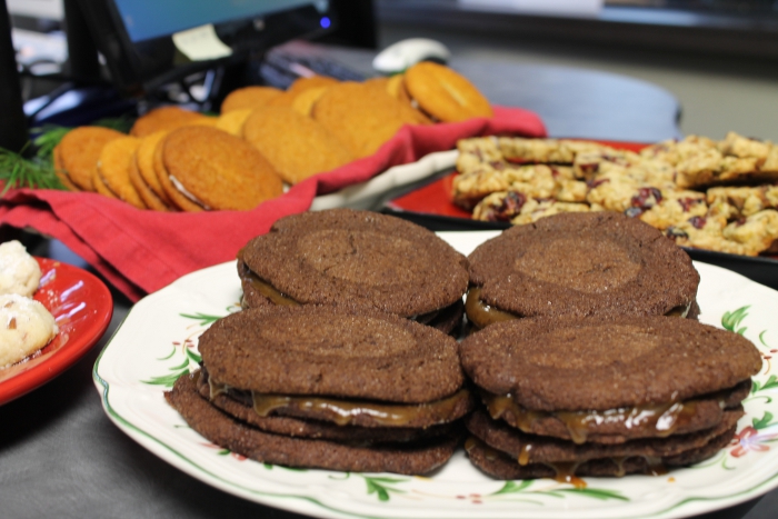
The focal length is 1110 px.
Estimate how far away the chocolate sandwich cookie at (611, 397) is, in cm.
31.3
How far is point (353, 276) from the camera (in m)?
0.381
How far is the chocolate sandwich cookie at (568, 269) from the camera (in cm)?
38.0
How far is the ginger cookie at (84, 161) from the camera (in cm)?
50.6
